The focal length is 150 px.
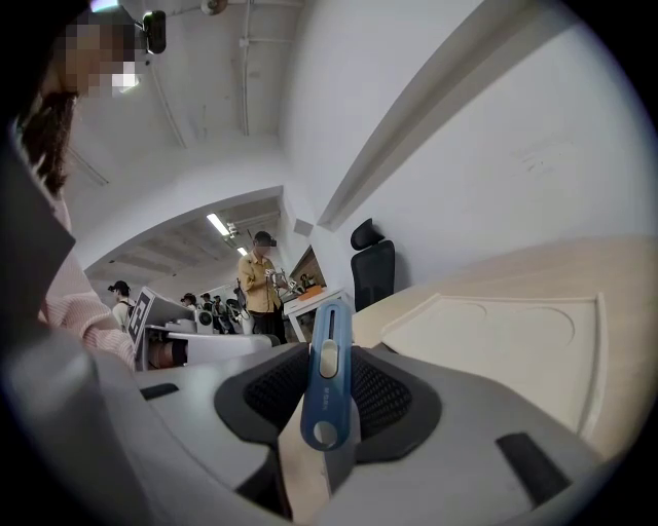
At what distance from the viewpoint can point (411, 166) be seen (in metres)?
0.672

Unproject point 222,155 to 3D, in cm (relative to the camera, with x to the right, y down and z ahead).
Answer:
(-143.4, -146.2, 159.6)

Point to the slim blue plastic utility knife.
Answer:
(326, 396)

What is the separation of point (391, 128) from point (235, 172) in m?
1.875

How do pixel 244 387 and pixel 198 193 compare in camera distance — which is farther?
pixel 198 193

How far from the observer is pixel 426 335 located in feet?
0.599

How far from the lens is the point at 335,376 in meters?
0.094

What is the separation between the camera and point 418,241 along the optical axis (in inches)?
32.16

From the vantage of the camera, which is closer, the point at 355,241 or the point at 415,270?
the point at 415,270

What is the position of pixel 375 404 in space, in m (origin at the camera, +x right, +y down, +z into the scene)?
(0.026, 0.078, 0.069)

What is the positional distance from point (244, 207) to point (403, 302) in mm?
3859

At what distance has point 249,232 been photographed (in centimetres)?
440.9

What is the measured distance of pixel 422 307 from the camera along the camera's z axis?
0.235 m

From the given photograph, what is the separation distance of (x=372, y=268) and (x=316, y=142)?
1.139m

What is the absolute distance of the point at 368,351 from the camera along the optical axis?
0.094 metres

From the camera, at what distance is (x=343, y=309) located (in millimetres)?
121

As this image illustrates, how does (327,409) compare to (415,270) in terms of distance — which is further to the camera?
(415,270)

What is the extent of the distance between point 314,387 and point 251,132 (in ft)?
9.201
